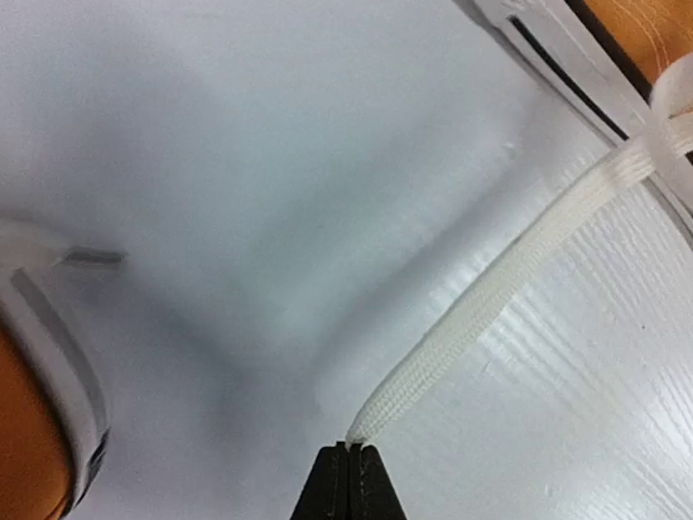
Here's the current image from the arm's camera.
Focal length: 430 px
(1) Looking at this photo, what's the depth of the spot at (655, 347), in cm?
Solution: roughly 13.3 centimetres
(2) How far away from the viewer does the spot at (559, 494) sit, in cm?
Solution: roughly 13.5 centimetres
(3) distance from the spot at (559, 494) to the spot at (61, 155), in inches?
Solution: roughly 8.4 inches
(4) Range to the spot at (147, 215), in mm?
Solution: roughly 117 millimetres
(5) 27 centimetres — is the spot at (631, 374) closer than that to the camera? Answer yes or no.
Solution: yes
